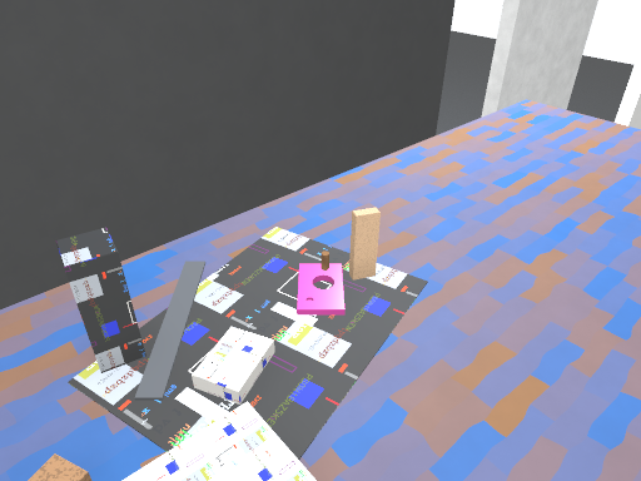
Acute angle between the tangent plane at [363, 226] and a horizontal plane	90 deg
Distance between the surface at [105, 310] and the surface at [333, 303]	25.7 centimeters
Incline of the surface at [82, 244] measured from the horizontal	0 deg
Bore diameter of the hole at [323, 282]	2.9 centimeters
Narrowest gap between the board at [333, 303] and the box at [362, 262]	1.0 centimeters
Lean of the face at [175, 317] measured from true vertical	90 deg
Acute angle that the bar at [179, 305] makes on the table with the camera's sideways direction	90 deg
